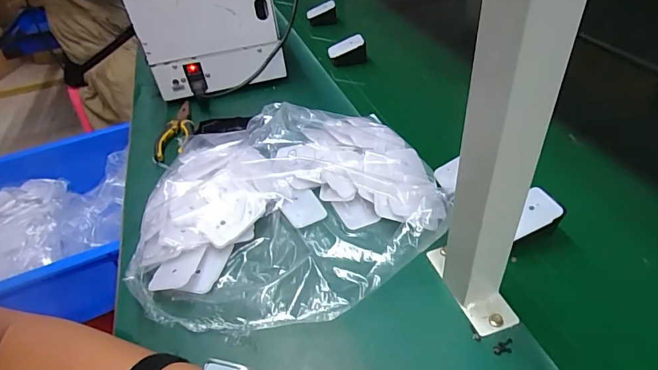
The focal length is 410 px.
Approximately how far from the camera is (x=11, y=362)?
0.983 ft

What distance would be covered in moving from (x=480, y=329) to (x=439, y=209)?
0.446 feet

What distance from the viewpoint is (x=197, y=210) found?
0.447m

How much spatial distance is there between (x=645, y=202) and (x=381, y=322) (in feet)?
1.058

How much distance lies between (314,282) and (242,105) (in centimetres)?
42.9

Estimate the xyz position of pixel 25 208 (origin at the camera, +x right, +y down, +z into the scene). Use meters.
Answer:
(-0.582, 0.044, 0.809)

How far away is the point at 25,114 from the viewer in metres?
2.383

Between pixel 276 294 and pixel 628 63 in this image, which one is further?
pixel 628 63

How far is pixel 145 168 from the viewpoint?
57.4 centimetres

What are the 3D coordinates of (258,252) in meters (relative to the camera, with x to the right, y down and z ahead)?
(-0.074, 0.072, 0.440)

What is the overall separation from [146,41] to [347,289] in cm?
49.9

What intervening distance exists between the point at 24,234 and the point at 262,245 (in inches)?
20.92

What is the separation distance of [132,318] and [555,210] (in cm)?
43.4

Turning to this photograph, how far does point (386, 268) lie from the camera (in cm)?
40.5

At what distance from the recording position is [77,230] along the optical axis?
693 mm

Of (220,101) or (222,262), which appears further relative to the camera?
(220,101)

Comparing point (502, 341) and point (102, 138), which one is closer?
point (502, 341)

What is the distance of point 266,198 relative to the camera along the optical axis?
1.510ft

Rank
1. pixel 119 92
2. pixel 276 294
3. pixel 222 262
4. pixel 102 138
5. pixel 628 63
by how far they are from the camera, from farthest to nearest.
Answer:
pixel 119 92
pixel 102 138
pixel 628 63
pixel 222 262
pixel 276 294

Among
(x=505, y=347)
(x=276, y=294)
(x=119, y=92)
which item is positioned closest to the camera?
(x=505, y=347)

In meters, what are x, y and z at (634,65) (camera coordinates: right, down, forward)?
(0.512, -0.199, 0.679)

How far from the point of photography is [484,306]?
0.365 meters

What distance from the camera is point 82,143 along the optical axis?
878mm
